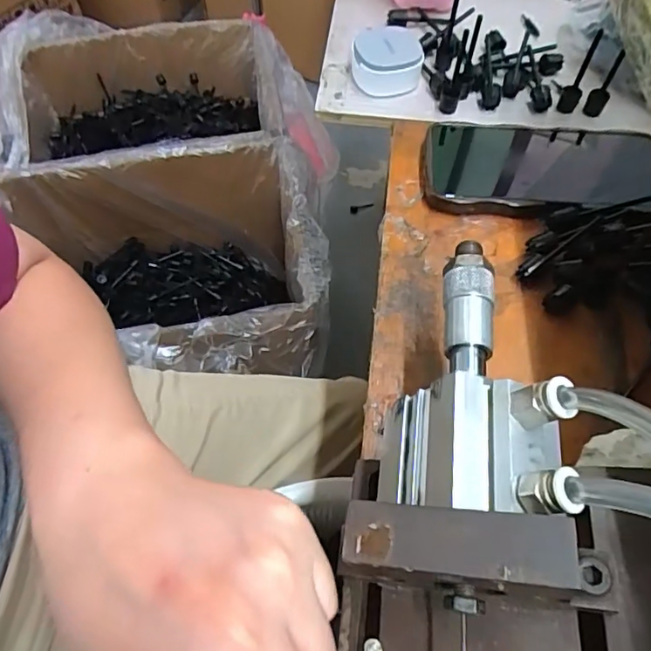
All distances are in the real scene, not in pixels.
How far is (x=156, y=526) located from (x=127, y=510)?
1.2 cm

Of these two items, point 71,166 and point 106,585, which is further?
point 71,166

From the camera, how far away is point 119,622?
14.2cm

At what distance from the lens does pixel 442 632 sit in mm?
210

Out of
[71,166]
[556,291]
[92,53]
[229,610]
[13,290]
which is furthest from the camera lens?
[92,53]

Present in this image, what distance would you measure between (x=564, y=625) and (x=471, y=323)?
4.84 inches

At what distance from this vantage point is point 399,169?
1.243 ft

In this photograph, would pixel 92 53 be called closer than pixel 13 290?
No

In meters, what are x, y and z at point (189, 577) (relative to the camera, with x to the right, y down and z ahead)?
(-0.038, 0.070, 0.144)

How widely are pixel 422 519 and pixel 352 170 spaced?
1.287 m

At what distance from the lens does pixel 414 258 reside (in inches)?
13.49

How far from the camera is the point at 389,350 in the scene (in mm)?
308

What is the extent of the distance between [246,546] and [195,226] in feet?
2.596

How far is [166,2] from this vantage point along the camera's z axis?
5.455 ft

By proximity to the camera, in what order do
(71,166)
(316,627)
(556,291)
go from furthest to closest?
(71,166)
(556,291)
(316,627)

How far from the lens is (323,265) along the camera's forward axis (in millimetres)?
661

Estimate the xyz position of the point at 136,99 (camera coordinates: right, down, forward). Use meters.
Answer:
(-0.358, -0.427, 0.988)

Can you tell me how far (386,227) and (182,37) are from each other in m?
0.813

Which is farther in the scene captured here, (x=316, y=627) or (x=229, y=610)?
(x=316, y=627)

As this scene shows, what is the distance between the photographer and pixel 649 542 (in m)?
0.204

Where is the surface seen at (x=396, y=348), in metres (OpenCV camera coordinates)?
(0.042, 0.014, 0.308)

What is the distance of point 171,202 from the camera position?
2.730 ft

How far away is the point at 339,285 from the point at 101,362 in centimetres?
106.2
